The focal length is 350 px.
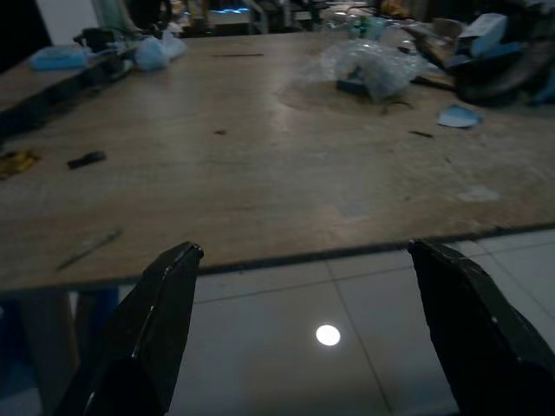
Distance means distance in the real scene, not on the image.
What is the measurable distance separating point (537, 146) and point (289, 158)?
0.235 meters

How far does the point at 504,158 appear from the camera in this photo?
319mm

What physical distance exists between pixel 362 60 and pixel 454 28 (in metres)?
0.220

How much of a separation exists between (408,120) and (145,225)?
0.294 meters

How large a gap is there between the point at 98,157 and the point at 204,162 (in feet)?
0.337

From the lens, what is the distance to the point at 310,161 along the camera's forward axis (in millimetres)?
317

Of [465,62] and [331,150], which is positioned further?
[465,62]

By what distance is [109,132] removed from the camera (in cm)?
37.4

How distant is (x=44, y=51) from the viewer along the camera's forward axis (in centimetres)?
58.3

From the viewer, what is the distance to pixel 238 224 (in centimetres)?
24.7

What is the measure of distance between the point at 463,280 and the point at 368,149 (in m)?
0.267

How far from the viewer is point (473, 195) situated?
27.1 cm

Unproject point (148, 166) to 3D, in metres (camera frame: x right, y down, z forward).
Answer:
(-0.121, -0.034, 0.313)

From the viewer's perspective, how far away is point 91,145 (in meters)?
0.351

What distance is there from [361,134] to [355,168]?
0.227 ft

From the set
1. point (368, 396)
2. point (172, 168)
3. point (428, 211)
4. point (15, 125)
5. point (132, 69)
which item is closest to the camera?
point (428, 211)

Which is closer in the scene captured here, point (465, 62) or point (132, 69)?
point (465, 62)

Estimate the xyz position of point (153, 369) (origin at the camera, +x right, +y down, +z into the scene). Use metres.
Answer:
(-0.026, 0.032, 0.068)

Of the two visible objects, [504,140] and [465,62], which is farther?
[465,62]

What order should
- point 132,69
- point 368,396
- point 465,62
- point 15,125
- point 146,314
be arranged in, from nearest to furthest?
1. point 146,314
2. point 15,125
3. point 465,62
4. point 132,69
5. point 368,396

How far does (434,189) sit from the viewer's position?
0.279 metres

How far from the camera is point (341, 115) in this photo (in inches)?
15.81

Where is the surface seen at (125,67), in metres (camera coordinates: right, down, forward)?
(-0.251, -0.218, 0.555)
